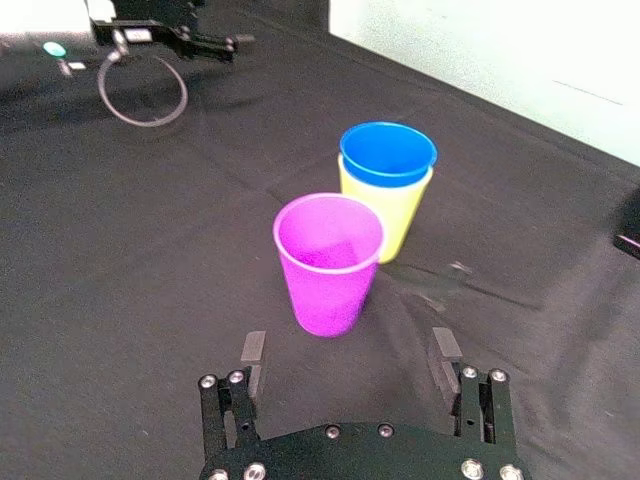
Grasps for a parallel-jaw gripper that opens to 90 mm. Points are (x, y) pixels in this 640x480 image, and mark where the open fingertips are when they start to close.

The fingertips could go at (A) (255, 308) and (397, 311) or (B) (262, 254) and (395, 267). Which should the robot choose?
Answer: B

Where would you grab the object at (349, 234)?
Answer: [[259, 259], [397, 268]]

